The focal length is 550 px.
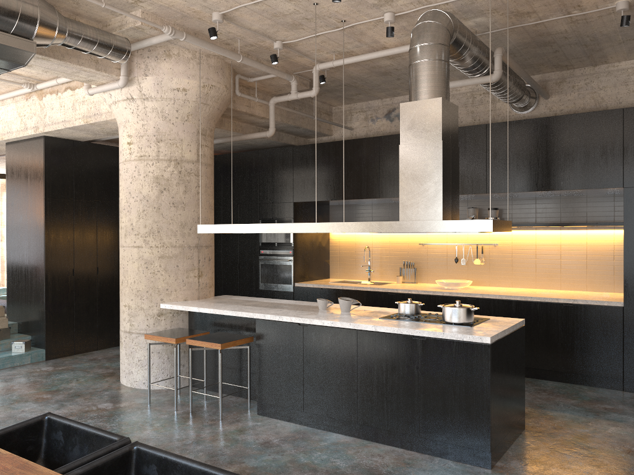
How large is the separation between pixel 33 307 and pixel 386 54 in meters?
5.71

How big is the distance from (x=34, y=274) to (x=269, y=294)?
3.31 meters

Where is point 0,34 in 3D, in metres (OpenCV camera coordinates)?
(-2.37, -1.52, 4.11)

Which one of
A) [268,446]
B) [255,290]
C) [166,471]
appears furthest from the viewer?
[255,290]

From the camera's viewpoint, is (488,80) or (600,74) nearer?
(488,80)

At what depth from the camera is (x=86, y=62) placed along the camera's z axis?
5.37 metres

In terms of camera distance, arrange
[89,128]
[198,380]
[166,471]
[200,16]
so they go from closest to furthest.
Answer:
[166,471], [200,16], [198,380], [89,128]

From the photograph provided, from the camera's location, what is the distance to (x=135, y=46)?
5493 millimetres

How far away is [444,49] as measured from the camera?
14.8 feet

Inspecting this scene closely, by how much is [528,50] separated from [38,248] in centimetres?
671

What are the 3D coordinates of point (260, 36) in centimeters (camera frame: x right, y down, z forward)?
(-60, -214, 585)

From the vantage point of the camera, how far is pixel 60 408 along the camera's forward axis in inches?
210

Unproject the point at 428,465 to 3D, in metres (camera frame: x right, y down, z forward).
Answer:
(0.81, 1.66, 3.99)

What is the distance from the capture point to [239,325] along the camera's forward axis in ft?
18.6

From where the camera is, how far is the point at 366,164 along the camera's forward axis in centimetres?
757

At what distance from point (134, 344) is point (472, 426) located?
3.75 m

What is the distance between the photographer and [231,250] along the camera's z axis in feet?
29.5

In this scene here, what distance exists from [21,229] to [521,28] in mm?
6842

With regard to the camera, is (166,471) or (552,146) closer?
(166,471)

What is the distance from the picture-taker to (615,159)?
5.88m

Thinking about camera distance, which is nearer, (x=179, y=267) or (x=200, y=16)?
(x=200, y=16)

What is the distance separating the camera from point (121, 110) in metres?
6.06

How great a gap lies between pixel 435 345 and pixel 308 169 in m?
4.50
